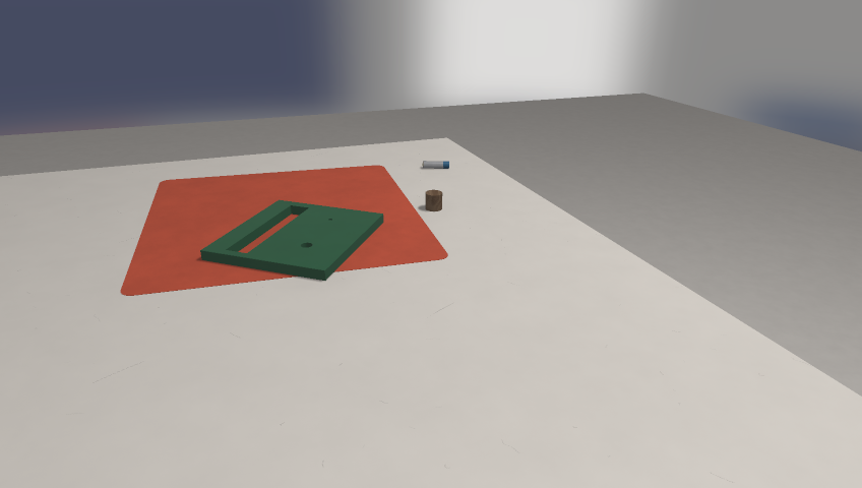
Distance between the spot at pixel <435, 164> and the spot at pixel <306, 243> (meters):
0.41
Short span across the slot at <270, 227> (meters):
0.03
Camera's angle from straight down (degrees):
65
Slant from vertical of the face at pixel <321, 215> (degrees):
90
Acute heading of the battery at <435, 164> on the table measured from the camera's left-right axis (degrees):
1
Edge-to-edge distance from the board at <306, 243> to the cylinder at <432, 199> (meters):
0.08
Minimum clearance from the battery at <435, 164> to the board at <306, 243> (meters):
0.27
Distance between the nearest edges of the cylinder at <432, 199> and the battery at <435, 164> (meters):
0.19
